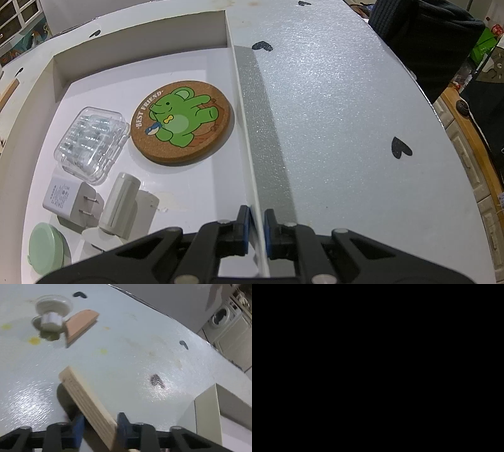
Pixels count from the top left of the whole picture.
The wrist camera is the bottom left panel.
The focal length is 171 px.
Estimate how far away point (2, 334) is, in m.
0.20
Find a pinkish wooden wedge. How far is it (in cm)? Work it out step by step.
Pixel: (80, 324)
Edges: (72, 315), (85, 331)
Size in the image = √((85 − 72)² + (331 − 315)²) = 21 px
True size ≈ 3.2 cm
Distance from the camera = focal length × true size / size in the image = 171 × 3.2 / 21 = 26.1 cm
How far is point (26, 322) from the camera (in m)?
0.23
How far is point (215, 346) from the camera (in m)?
2.25
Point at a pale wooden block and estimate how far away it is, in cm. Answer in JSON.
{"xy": [85, 399], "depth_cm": 15.0}
